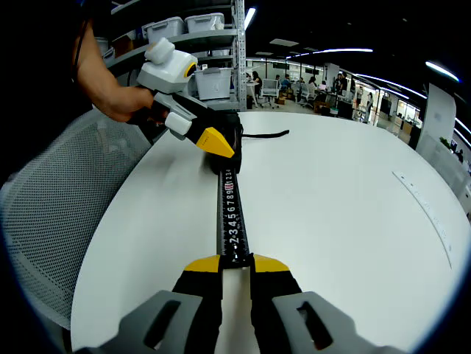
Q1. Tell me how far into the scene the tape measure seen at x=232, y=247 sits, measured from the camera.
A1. about 0.123 meters

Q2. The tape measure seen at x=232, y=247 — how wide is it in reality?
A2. about 0.026 meters

